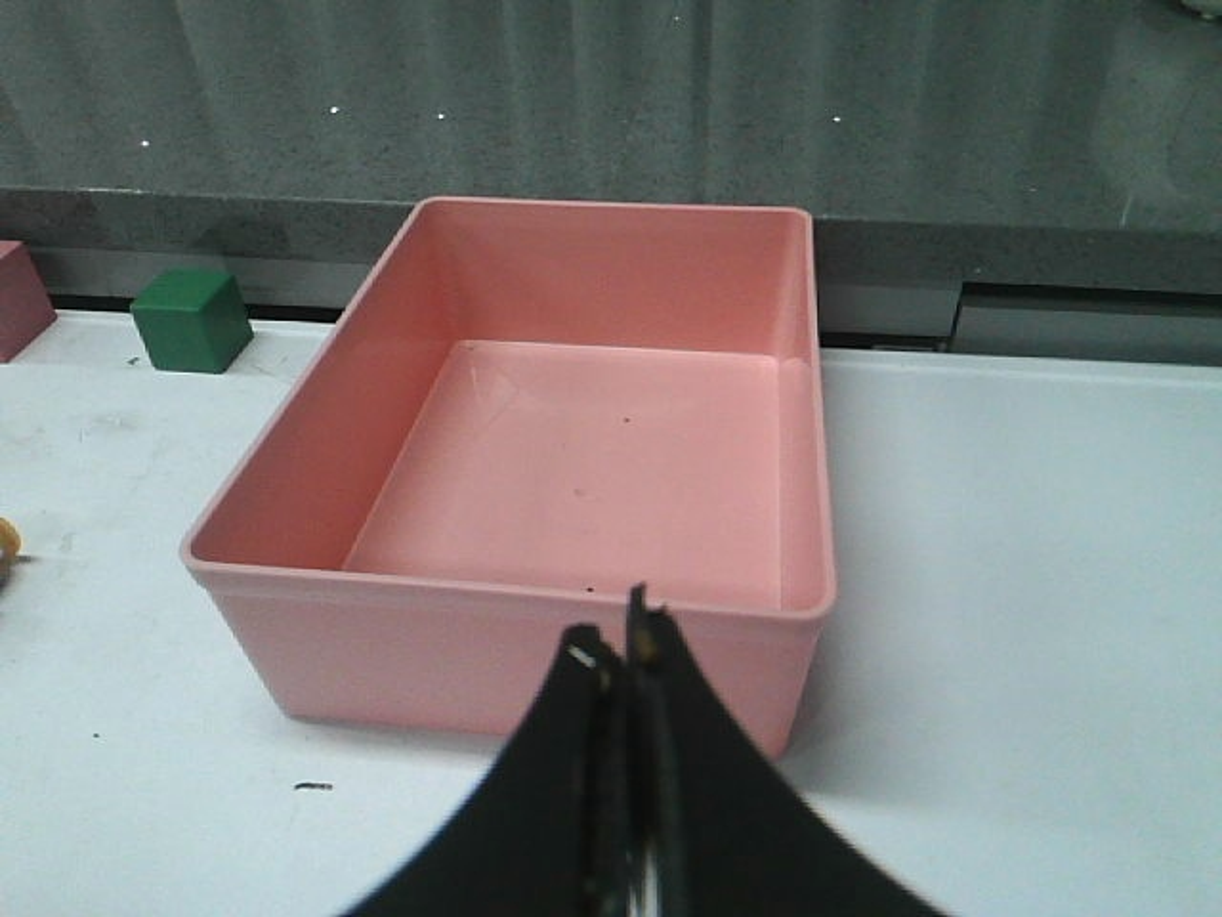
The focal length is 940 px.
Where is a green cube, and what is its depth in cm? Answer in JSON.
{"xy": [188, 314], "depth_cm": 59.1}
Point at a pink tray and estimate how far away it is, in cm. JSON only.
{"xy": [554, 411], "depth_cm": 57.2}
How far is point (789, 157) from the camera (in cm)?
63.5
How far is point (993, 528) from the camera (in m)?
0.491
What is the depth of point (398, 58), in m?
0.809
